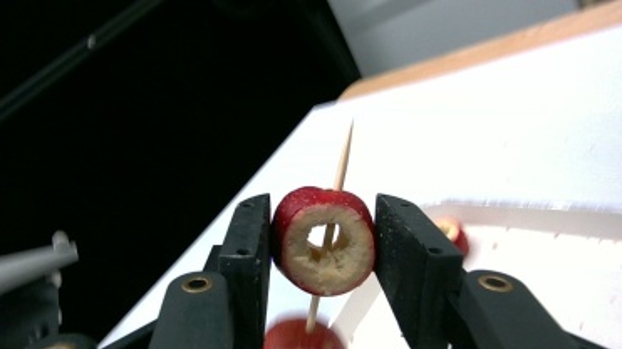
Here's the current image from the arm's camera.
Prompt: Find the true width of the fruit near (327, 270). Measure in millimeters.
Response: 23 mm

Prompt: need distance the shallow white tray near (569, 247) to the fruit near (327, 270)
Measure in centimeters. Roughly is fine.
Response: 17 cm

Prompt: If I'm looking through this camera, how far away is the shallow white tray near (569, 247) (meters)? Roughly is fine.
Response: 0.19 m

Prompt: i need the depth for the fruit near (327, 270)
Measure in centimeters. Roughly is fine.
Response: 8 cm

